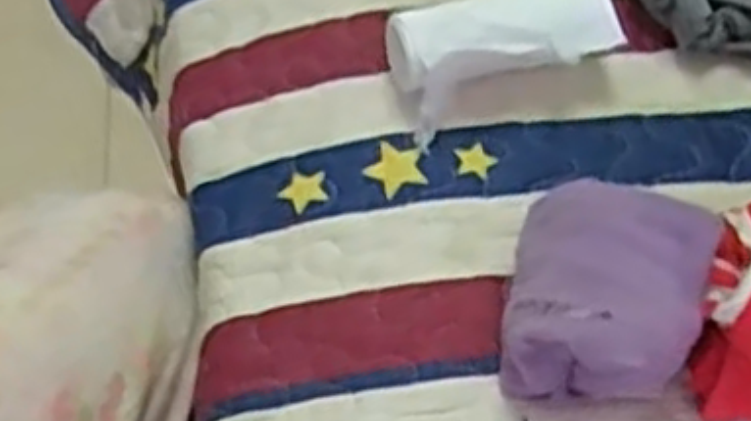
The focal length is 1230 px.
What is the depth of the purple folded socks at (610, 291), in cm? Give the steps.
Endpoints: (599, 181), (599, 403)
Physical size ≈ 7.8 cm
Size in pixels = 403 - 181 = 222 px
Depth = focal length · physical size / size in pixels = 1230 · 7.8 / 222 = 43.2 cm
